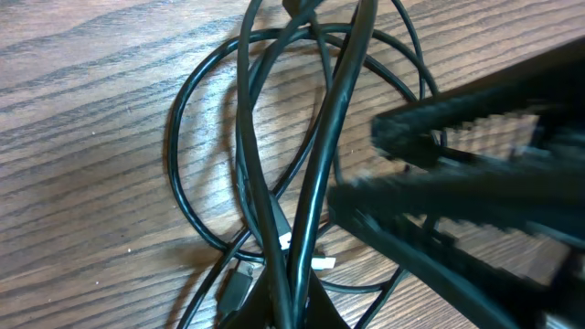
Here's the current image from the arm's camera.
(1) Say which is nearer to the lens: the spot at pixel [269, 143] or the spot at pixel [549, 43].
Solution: The spot at pixel [269, 143] is closer.
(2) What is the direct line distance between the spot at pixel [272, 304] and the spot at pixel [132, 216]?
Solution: About 11.1 centimetres apart.
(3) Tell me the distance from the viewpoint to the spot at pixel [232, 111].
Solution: 16.1 centimetres or so.
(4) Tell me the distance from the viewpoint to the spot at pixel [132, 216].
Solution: Close to 14.5 centimetres.
